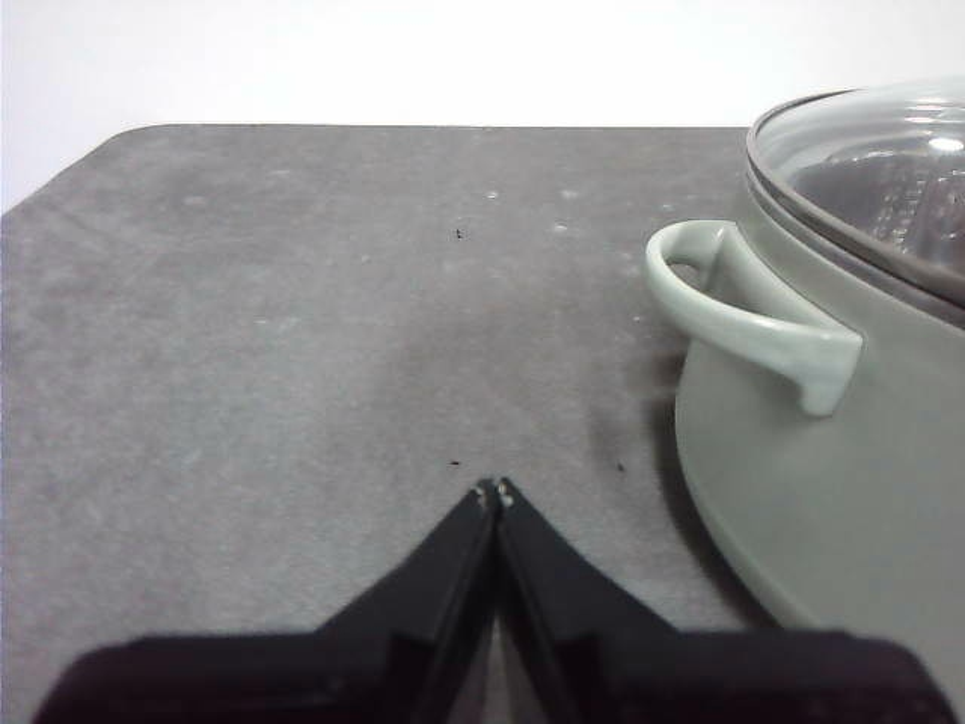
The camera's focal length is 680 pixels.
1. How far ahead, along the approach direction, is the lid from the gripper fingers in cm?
18.1 centimetres.
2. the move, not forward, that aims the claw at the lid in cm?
Roughly 15.4 centimetres to the right and 4.9 centimetres up.
